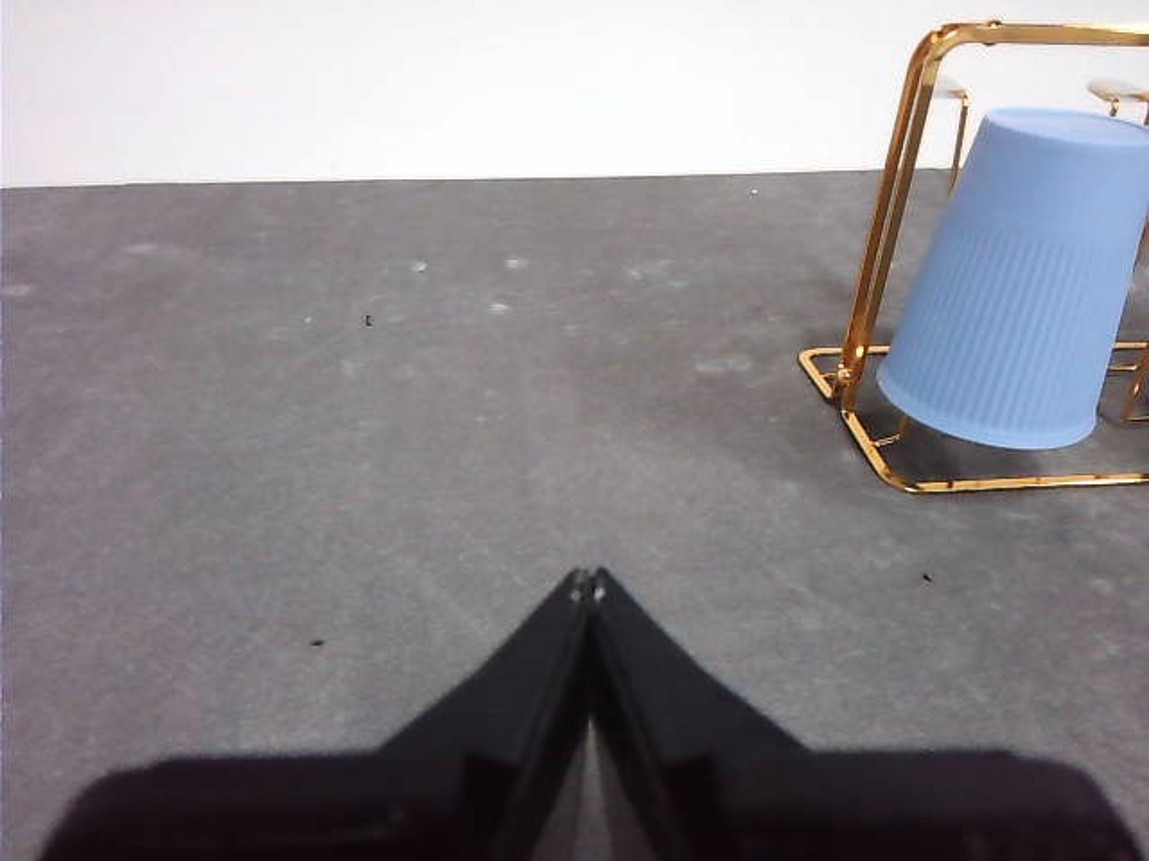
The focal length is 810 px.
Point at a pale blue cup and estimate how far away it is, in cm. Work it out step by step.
Location: (1002, 339)
Opposite edges: (976, 439), (1058, 110)
Apparent span = √((1058 - 976)² + (439 - 110)²) = 339 px
Actual span ≈ 11.7 cm
Depth = focal length · actual span / apparent span = 810 · 11.7 / 339 = 28.0 cm
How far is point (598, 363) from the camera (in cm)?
43.7
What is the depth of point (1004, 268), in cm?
28.2
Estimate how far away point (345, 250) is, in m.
0.558
